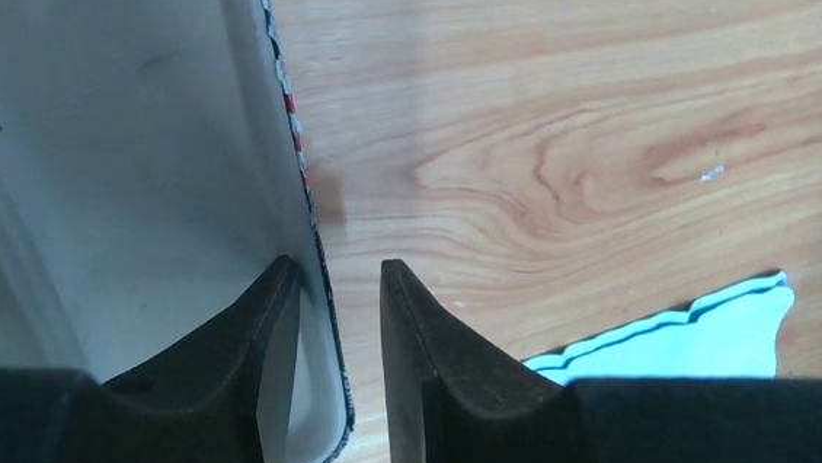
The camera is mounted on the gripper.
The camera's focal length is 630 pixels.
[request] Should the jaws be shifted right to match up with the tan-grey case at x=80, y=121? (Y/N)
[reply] N
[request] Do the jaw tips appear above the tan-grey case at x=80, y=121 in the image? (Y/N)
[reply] N
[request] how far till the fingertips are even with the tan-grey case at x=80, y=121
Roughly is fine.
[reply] 1 centimeter
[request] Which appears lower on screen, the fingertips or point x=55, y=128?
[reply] the fingertips
